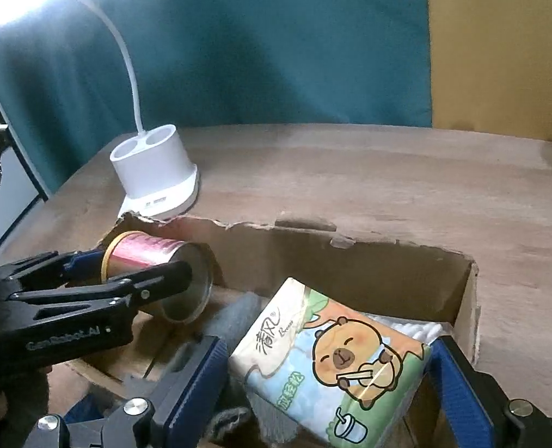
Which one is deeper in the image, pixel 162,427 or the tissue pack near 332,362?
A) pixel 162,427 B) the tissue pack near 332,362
B)
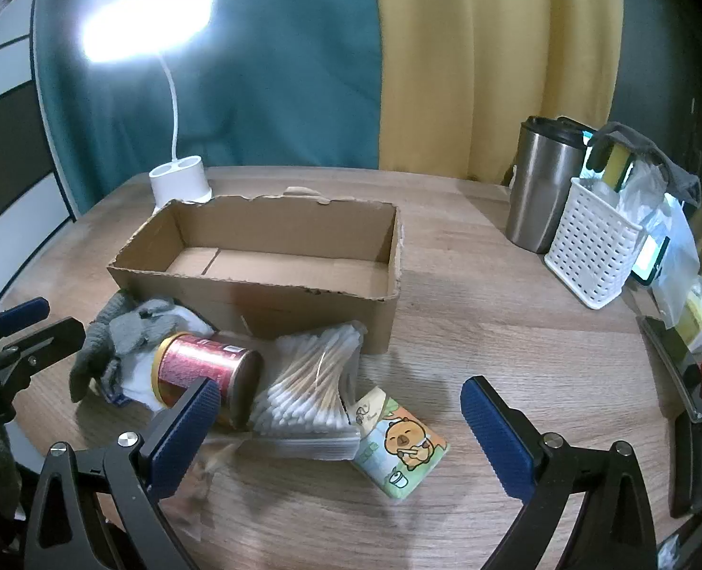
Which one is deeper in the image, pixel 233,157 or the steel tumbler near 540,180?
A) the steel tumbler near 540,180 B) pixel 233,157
B)
